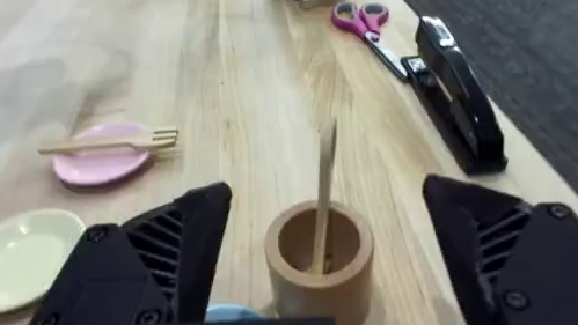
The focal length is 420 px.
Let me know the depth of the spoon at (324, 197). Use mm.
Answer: 230
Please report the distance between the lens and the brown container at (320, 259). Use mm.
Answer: 233
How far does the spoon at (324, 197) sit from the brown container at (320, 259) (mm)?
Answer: 35
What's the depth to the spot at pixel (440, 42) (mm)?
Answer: 378
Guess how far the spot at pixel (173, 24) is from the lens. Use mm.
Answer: 580
